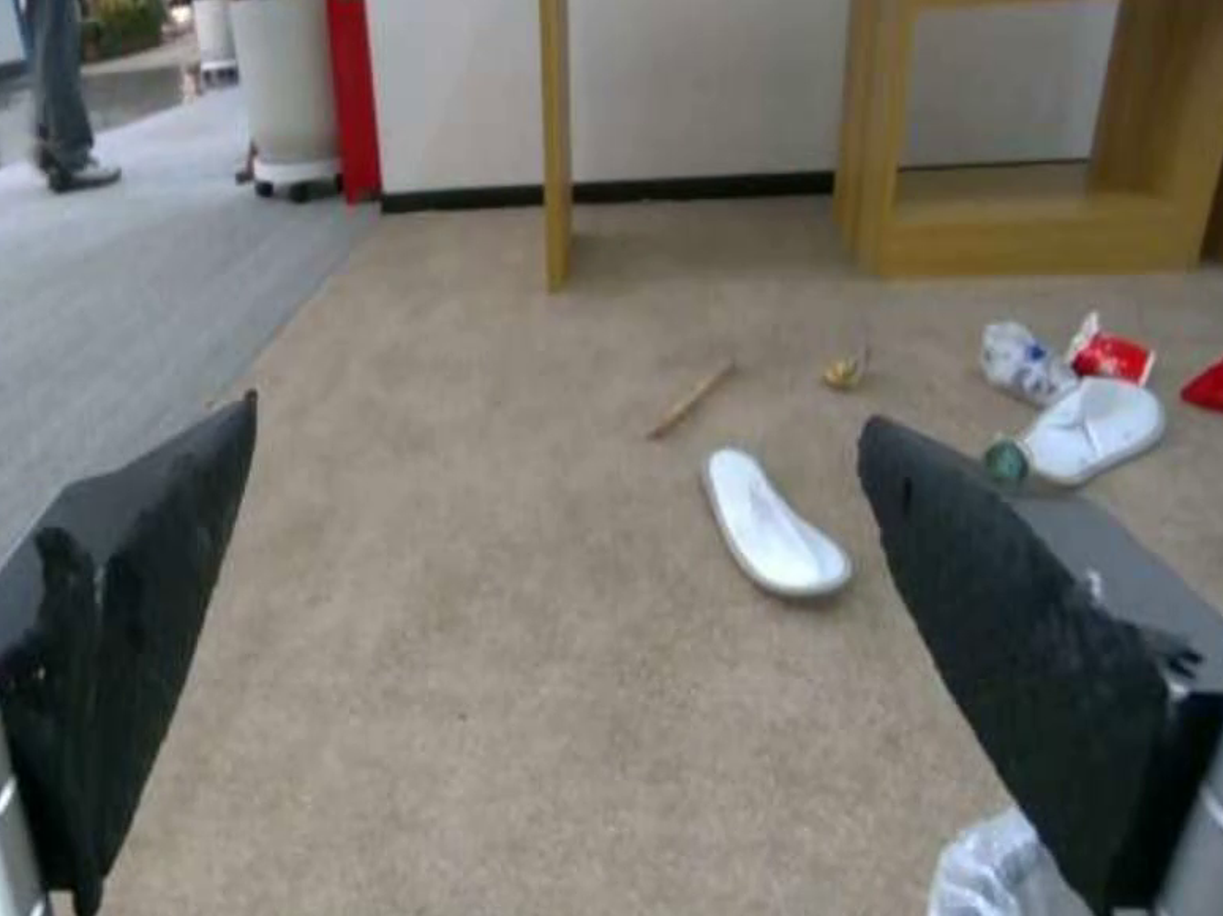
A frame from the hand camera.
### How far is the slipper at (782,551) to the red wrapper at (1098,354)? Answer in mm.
647

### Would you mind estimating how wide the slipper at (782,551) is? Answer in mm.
84

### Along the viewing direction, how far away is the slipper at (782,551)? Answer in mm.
841

